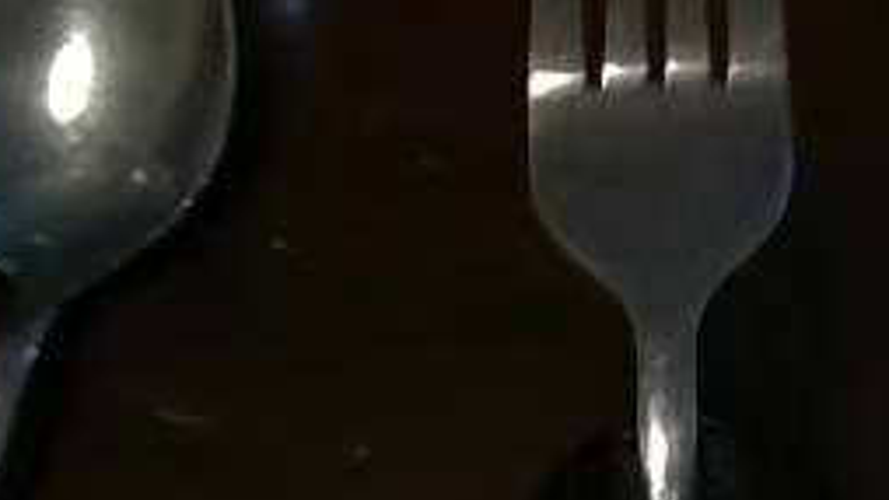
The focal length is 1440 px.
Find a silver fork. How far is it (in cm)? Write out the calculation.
Location: (656, 162)
Opposite edges: (547, 227), (771, 227)
Apparent size = 771 - 547 = 224 px
Real size: about 1.8 cm
Depth = focal length * real size / apparent size = 1440 * 1.8 / 224 = 11.6 cm
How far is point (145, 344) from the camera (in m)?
0.148
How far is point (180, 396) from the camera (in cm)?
14.5
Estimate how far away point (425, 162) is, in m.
0.157
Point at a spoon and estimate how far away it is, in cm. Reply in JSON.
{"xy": [96, 61], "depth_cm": 16.0}
